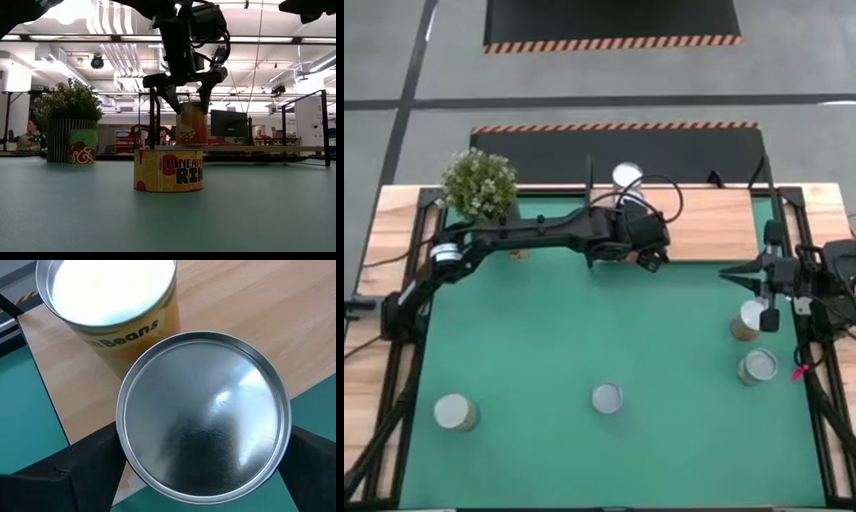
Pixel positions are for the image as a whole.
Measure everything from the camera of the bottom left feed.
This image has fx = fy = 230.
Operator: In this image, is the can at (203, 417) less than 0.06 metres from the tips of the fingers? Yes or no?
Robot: yes
